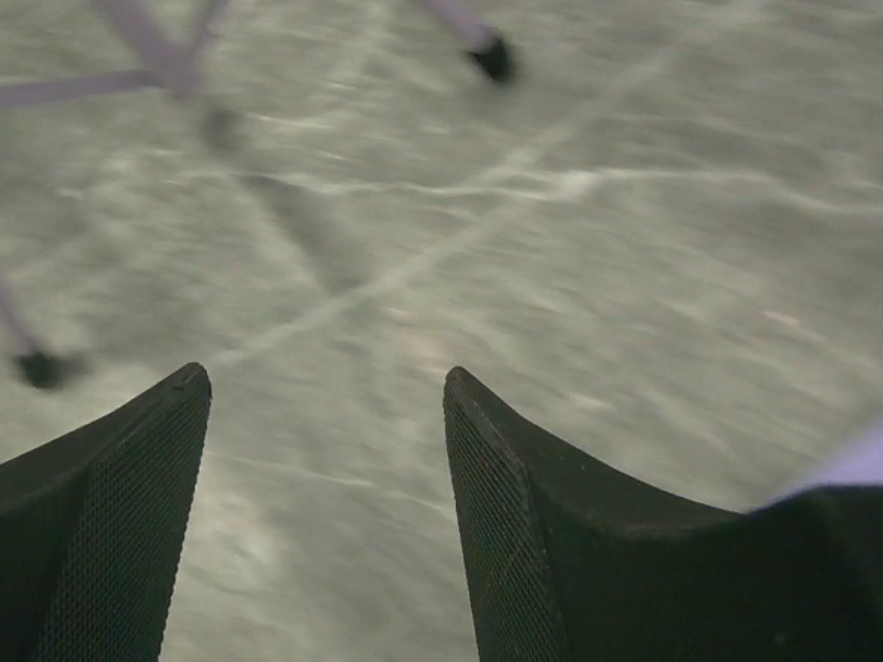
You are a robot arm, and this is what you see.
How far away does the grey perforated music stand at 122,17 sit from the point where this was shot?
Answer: About 30.3 cm.
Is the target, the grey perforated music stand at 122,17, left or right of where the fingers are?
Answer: Left.
